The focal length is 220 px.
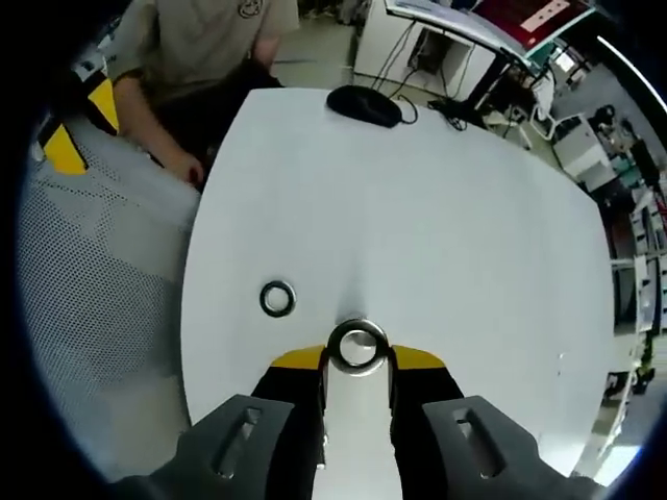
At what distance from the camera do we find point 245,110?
26.2 cm

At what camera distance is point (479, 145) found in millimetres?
320

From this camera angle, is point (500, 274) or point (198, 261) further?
point (500, 274)

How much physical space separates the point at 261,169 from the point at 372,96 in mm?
190

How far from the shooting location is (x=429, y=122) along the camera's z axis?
0.309m

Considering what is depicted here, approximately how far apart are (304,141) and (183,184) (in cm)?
16.2

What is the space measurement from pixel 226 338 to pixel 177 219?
146mm

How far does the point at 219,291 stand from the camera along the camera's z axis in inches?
7.68

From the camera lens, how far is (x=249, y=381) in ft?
0.576

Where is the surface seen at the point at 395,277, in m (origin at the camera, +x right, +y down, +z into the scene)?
(0.049, 0.028, 0.228)

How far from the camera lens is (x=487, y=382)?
0.687ft

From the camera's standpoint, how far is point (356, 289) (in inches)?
8.59

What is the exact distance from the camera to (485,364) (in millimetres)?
216

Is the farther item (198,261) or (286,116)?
(286,116)

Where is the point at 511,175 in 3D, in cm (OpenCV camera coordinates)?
(30.7, -14.2, 31.6)

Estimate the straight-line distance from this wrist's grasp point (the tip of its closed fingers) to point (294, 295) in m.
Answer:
0.101

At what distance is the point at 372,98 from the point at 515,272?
33.0cm

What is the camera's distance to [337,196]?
243mm

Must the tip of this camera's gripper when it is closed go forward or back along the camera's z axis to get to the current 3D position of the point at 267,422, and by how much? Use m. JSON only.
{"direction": "back", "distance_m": 0.083}

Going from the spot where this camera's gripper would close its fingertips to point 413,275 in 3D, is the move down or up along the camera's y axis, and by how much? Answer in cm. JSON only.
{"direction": "up", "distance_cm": 2.8}

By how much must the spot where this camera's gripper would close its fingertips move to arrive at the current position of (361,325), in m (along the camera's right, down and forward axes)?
(-0.004, -0.010, 0.001)

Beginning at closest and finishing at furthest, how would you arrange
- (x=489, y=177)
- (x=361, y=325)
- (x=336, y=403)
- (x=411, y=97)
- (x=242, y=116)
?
(x=361, y=325) → (x=336, y=403) → (x=242, y=116) → (x=489, y=177) → (x=411, y=97)

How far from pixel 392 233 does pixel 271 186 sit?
147 mm

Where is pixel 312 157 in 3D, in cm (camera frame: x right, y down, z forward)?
(-4.5, -11.4, 25.2)

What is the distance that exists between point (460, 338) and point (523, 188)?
0.321 m

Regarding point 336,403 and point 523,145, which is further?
point 523,145

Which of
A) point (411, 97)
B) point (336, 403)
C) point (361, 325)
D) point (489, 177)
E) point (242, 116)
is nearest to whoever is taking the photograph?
point (361, 325)
